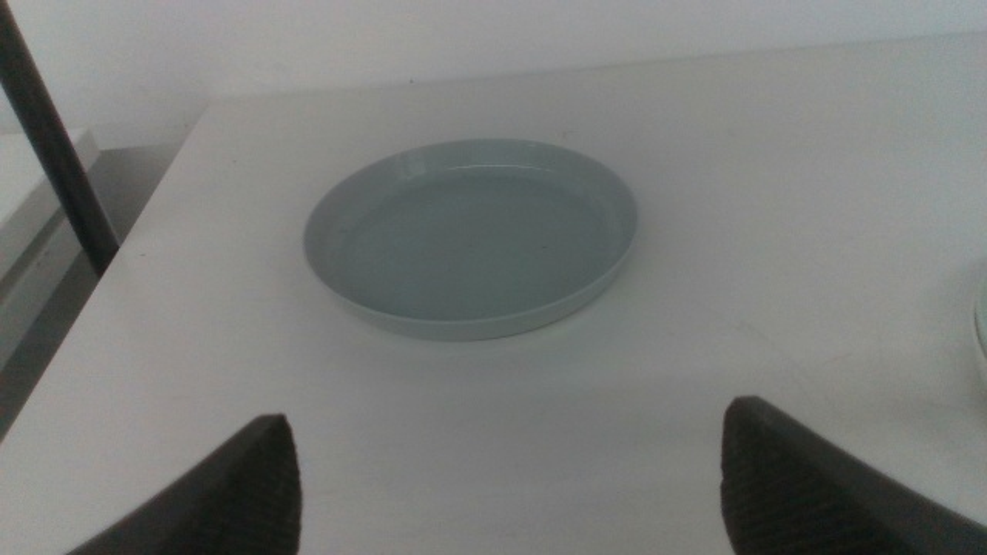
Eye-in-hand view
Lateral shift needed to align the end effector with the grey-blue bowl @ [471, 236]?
left: 16 mm
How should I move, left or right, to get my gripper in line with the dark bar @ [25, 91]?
left
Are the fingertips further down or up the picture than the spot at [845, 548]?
up
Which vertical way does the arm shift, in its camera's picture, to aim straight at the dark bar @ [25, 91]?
up
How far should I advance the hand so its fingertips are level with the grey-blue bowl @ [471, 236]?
288 mm
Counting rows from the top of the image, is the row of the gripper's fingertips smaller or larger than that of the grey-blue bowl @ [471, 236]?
larger
